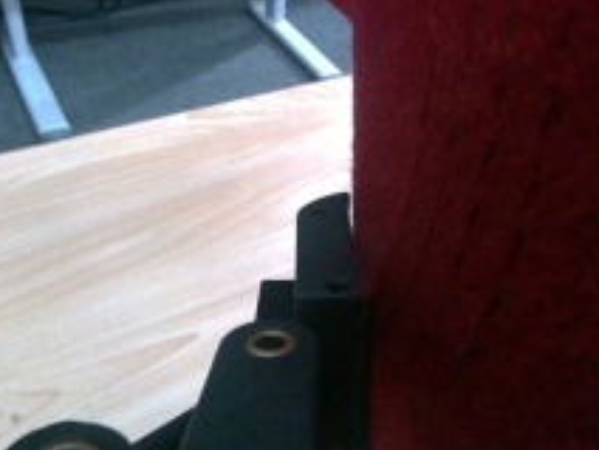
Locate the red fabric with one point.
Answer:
[577, 213]

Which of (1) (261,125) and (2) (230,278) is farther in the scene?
(1) (261,125)

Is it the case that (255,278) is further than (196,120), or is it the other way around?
(196,120)

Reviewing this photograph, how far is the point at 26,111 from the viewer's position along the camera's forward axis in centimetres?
146.7

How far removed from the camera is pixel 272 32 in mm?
1874

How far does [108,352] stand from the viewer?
0.31 metres

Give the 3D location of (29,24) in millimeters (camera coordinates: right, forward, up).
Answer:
(-772, 1772, 575)

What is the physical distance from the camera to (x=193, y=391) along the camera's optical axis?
303 millimetres

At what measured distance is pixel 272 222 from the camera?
0.40 metres

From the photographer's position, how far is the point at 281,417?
2.48 inches

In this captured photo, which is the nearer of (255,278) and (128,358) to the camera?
(128,358)

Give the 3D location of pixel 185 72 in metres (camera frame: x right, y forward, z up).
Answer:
(-0.310, 1.680, 0.416)

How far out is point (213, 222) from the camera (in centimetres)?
39.2

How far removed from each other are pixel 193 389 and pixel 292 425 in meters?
0.26

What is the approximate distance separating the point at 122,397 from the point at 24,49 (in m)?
1.50

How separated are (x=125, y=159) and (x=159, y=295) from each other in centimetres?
12.7

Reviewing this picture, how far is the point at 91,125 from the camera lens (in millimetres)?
1459

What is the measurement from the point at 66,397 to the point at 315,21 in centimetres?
184.5
